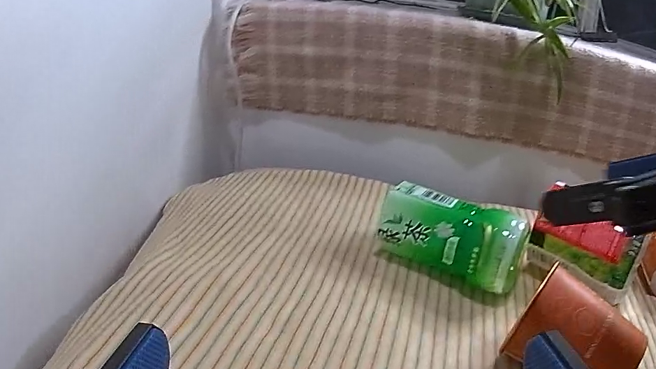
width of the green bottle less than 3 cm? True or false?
False.
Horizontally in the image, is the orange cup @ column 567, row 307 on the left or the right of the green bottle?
Right.
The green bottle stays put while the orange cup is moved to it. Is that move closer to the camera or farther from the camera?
Farther.
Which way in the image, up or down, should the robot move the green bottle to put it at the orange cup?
Down.
